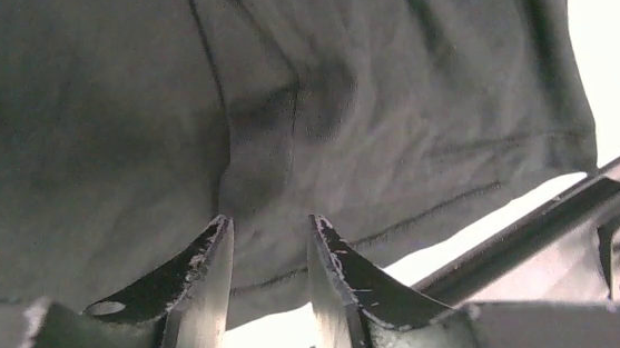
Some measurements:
The black cloth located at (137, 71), left or right of the fingertips, and how much, in centimetres? Number only. Positive means right. -4.2
In the approach direction, what's the distance between the fingertips and the black cloth, in centimetres? Number only. 3.5
